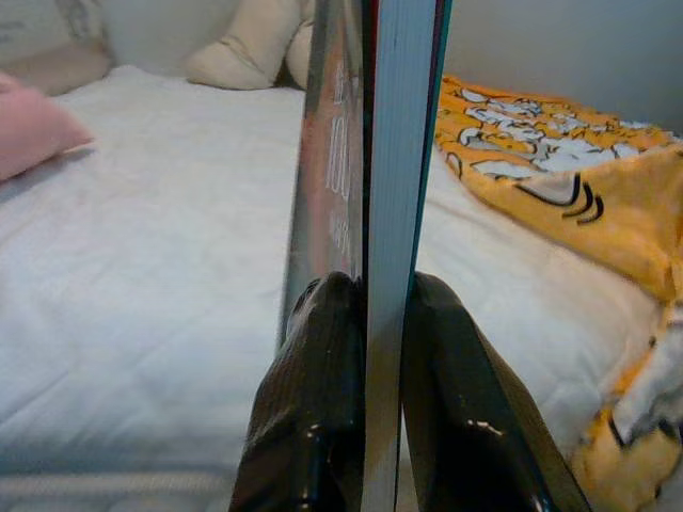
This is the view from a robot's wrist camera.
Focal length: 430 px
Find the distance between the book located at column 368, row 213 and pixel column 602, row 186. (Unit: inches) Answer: 20.8 inches.
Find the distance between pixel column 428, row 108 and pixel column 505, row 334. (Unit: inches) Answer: 14.8 inches.
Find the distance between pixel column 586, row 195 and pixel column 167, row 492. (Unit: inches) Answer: 21.4 inches.
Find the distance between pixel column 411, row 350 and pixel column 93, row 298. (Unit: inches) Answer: 15.2 inches.
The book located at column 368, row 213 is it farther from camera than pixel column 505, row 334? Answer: No.
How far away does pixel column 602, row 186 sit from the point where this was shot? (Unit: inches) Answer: 19.8 inches.
